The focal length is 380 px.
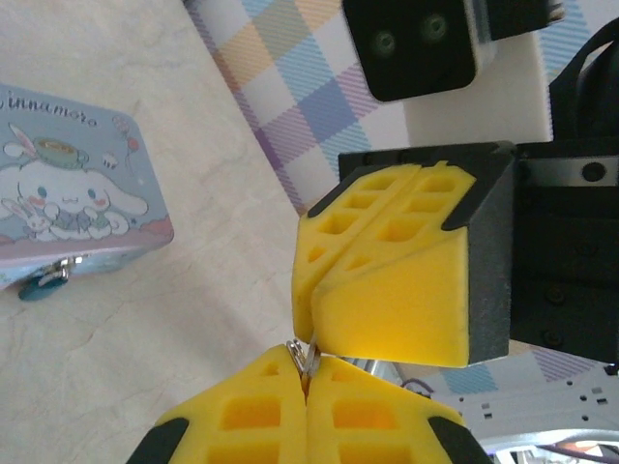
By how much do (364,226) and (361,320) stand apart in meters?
0.03

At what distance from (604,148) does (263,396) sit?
0.392 ft

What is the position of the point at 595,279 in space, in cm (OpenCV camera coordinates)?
(8.8, 1.4, 11.3)

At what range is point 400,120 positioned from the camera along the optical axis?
2.206ft

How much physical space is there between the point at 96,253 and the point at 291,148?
533mm

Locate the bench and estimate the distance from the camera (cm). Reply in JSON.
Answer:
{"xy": [146, 330], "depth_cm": 36.0}

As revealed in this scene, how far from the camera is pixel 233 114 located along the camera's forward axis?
66.5 cm

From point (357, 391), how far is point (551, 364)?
2.634 ft

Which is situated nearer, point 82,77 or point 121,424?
point 121,424

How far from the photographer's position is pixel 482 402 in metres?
0.42

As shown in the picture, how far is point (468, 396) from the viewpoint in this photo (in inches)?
17.27

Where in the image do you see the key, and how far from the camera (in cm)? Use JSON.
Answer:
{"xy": [302, 355], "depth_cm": 8.9}

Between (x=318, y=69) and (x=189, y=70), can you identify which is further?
(x=318, y=69)

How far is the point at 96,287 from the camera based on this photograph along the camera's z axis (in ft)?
1.10

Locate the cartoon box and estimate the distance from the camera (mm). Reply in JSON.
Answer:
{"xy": [68, 185], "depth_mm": 270}

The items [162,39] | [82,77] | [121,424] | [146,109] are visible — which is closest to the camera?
[121,424]

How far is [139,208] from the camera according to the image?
0.32 m

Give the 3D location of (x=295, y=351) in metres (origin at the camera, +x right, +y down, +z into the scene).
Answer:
(-0.002, 0.028, 0.090)

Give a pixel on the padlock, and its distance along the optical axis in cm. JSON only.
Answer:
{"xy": [44, 282], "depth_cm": 27.2}

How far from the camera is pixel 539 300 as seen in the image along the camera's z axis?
12.2cm

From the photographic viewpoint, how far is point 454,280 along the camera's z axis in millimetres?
83
